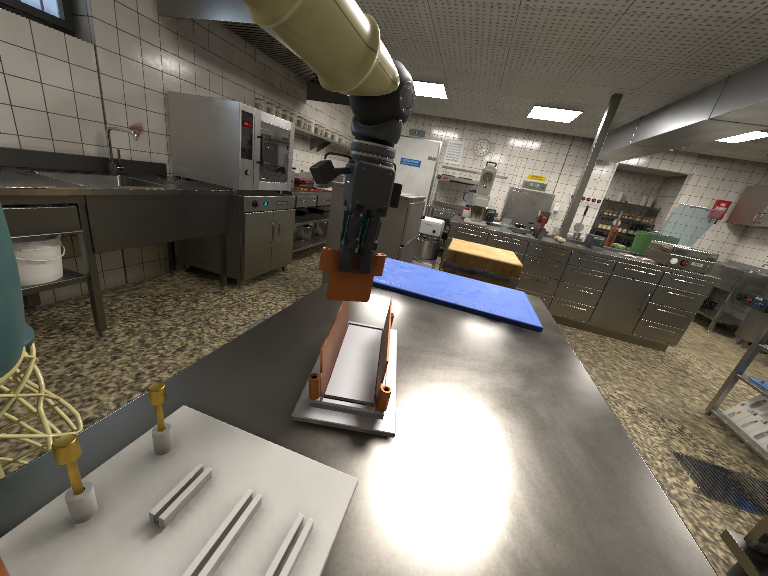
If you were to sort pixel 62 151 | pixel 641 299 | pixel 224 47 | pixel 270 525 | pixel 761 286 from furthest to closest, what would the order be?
1. pixel 761 286
2. pixel 641 299
3. pixel 224 47
4. pixel 62 151
5. pixel 270 525

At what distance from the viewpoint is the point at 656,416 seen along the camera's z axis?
2.059 m

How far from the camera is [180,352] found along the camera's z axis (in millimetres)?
1792

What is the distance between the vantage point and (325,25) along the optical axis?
0.869 ft

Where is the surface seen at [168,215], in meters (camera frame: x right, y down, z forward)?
(-1.436, -0.483, 1.966)

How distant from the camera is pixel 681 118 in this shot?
272.9 cm

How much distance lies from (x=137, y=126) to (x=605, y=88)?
4186 mm

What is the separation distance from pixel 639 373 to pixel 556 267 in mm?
1196

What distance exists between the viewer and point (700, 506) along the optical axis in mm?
1433

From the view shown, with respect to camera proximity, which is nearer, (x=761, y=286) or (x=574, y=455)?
(x=574, y=455)

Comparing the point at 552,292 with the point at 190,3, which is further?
the point at 552,292

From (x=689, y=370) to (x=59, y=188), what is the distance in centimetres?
490.3

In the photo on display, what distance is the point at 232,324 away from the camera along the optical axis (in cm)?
217.8

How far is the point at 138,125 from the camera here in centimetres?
223.6

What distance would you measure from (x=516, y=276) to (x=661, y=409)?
1890 mm

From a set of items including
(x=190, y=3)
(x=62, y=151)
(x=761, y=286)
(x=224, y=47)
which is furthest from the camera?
(x=761, y=286)

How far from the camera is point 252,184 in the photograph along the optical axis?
255.8cm

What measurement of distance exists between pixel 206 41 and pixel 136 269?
2060 millimetres

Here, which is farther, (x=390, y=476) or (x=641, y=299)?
(x=641, y=299)

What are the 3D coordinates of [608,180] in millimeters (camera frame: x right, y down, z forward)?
(3775, -1808, 4962)

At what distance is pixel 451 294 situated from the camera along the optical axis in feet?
3.025

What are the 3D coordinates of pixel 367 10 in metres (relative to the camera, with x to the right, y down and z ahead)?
(-0.131, -2.210, 2.351)

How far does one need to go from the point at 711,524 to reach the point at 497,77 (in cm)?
380.7
